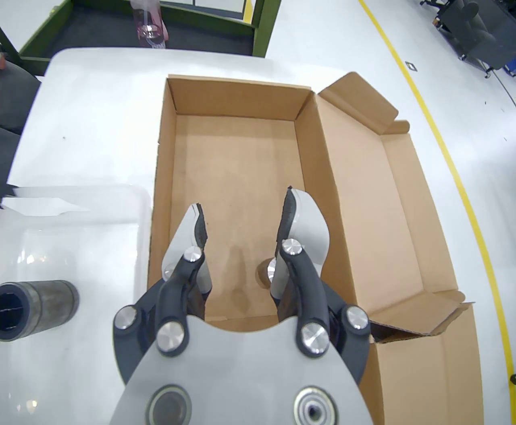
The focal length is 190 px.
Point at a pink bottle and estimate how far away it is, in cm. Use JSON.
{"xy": [150, 24], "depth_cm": 51.7}
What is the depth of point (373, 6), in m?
1.953
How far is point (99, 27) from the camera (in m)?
0.583
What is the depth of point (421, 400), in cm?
20.9
